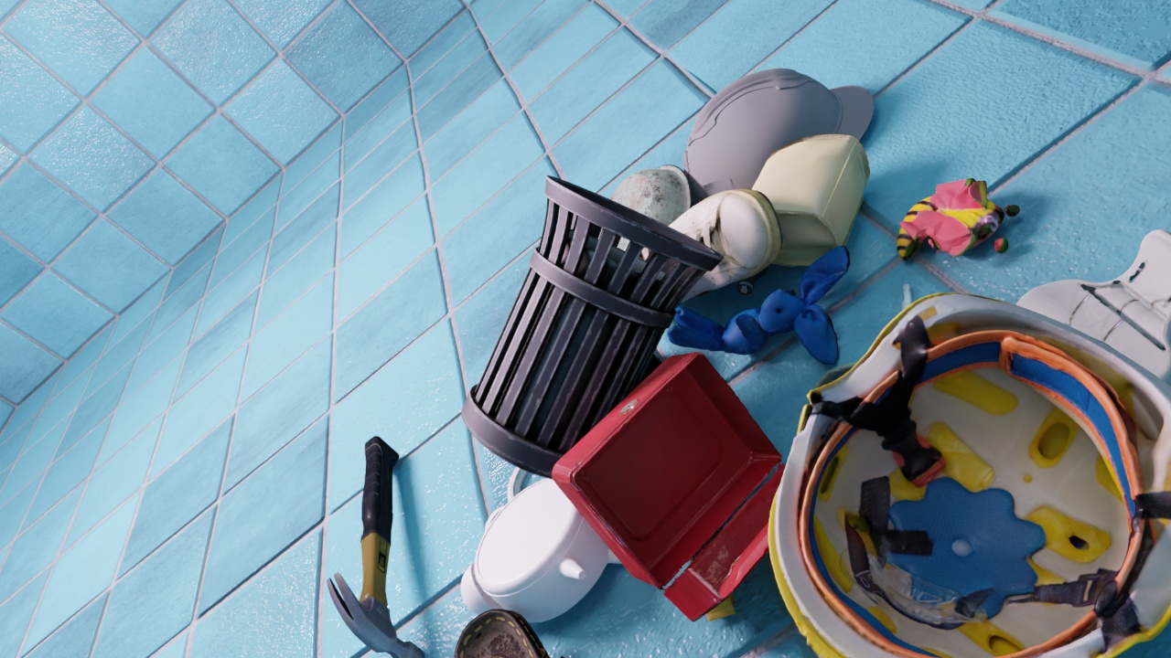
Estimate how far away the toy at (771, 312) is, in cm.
78.4
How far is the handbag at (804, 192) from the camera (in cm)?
84.0
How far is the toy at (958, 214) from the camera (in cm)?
73.7
